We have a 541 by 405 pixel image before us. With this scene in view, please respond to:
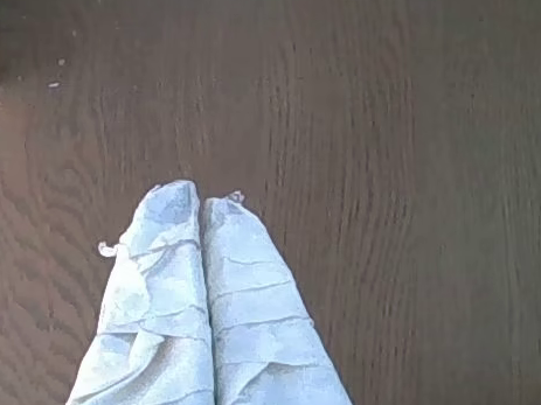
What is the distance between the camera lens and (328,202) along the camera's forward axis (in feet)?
2.229

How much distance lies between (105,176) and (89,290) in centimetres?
10.1

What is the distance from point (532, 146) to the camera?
0.714m

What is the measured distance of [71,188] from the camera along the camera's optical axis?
25.62 inches

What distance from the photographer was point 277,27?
0.709 m

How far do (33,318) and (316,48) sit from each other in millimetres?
345

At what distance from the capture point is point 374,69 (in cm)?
71.2

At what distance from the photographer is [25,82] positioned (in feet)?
2.188

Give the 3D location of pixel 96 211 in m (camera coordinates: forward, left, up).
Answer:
(0.649, 0.151, -0.008)

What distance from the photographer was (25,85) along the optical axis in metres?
0.666

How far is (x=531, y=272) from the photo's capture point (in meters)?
0.688

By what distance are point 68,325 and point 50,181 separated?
127 millimetres

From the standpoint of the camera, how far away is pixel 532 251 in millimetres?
693

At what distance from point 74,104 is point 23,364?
234 millimetres

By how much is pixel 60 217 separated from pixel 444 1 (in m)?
0.393

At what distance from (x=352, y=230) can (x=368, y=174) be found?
0.170 feet

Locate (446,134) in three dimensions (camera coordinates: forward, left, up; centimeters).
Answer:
(70.7, -14.7, 5.8)

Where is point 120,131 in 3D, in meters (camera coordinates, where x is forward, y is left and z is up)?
(0.669, 0.133, 0.063)
